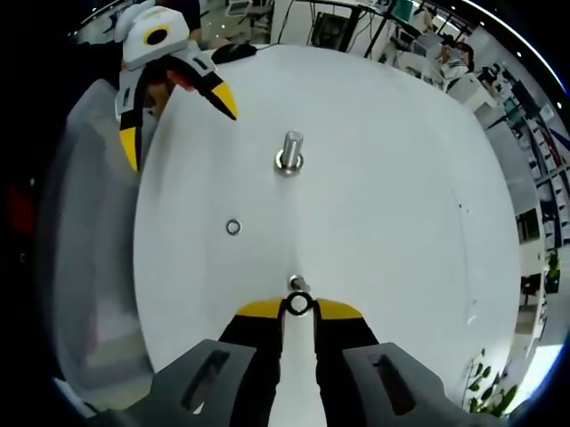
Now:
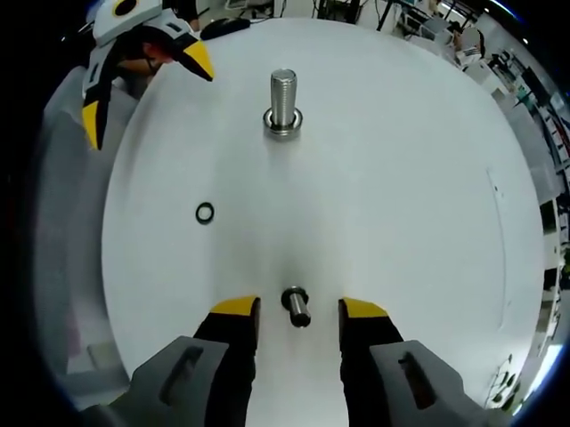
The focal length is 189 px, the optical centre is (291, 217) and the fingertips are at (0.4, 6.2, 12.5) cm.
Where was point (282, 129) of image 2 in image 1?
[289, 169]
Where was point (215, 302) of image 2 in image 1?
[242, 305]
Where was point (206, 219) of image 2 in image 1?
[233, 232]
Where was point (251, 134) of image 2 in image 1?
[264, 168]
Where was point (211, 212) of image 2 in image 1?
[238, 226]
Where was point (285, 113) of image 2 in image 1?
[292, 158]
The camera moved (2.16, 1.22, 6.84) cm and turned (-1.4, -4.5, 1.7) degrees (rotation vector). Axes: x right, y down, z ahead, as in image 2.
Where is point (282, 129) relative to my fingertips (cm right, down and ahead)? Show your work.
Same point in image 1: (289, 169)
Lens distortion: too large to triangulate
Depth: about 15.2 cm
Right of the camera: about -0.7 cm
Down from the camera: about -7.7 cm
From the fingertips = (right, down, depth) - fingertips = (-0.7, -7.7, 15.2) - (0.4, 6.2, 12.5) = (-1.1, -13.9, 2.7) cm
Between the fingers? no
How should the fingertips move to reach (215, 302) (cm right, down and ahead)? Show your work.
Same point in image 1: (242, 305)
Lens distortion: too large to triangulate
Depth: about 13.3 cm
Right of the camera: about -6.1 cm
Down from the camera: about 6.9 cm
From the fingertips = (right, down, depth) - fingertips = (-6.1, 6.9, 13.3) - (0.4, 6.2, 12.5) = (-6.5, 0.7, 0.8) cm
Between the fingers? no
